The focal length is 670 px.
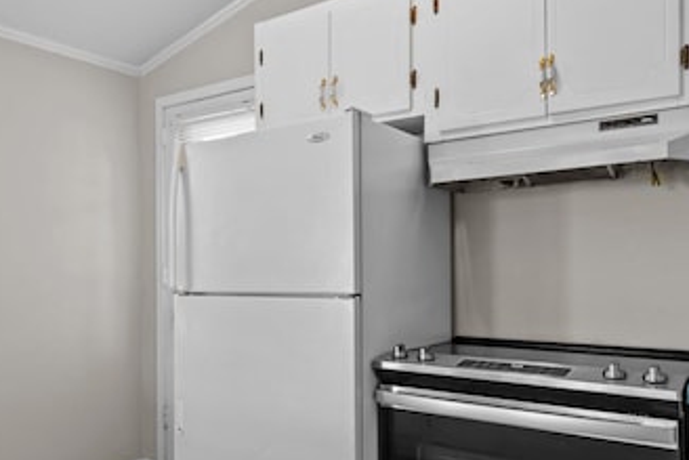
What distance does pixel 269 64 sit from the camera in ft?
9.33

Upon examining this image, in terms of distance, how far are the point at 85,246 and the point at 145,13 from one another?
4.26ft

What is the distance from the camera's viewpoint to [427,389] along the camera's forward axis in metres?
2.13

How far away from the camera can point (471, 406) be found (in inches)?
81.0

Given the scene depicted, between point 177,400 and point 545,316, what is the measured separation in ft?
4.68

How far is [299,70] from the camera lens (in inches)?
109

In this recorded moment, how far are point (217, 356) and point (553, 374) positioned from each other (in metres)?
1.14

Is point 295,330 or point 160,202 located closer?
point 295,330

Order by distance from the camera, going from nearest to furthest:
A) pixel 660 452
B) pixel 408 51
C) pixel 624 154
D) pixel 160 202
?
pixel 660 452, pixel 624 154, pixel 408 51, pixel 160 202

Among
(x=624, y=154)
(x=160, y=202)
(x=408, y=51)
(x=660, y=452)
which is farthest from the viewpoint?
(x=160, y=202)

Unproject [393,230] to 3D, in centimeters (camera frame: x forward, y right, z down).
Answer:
(234, 15, 0)

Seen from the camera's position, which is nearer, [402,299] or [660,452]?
[660,452]

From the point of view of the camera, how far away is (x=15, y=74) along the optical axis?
10.5ft

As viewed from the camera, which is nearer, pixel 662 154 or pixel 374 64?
pixel 662 154

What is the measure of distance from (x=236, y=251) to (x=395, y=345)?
2.13 feet

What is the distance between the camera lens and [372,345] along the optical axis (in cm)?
221

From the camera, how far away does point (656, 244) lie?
245cm

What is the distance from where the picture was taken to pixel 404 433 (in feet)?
7.14

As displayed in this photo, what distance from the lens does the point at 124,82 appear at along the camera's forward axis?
385 centimetres

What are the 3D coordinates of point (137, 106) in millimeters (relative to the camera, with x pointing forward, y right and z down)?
(3926, -1262, -757)

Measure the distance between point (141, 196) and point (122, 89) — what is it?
0.65 m

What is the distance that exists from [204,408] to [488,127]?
1430mm

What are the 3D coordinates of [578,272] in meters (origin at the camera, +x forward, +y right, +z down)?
(2.56, 0.81, 0.15)
